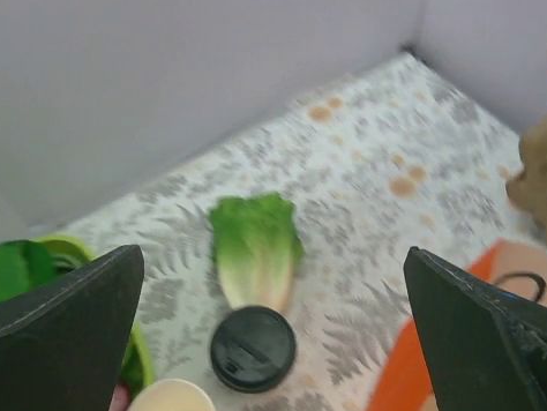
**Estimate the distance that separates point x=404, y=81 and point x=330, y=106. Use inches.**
6.3 in

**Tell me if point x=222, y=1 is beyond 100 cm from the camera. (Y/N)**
N

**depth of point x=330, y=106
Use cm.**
81.4 cm

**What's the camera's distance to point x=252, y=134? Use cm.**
77.8 cm

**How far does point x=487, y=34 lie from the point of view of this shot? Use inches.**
30.7 in

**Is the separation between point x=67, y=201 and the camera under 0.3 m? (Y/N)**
N

